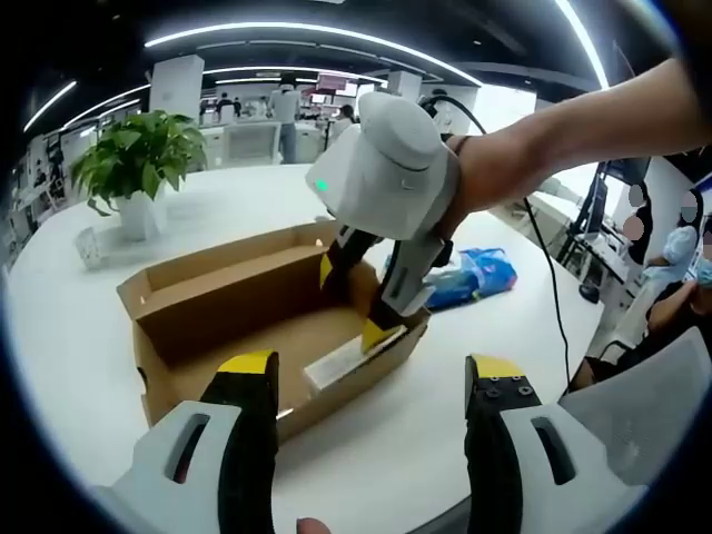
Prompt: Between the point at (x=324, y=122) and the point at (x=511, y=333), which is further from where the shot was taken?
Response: point at (x=324, y=122)

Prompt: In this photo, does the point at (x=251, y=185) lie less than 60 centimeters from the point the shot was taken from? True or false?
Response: False

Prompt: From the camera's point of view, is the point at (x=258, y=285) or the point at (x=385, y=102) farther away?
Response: point at (x=258, y=285)

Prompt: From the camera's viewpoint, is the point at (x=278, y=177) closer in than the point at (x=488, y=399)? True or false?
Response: False

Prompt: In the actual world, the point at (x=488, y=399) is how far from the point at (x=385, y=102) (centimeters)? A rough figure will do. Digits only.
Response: 13

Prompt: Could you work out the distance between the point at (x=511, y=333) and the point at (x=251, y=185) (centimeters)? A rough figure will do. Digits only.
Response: 84

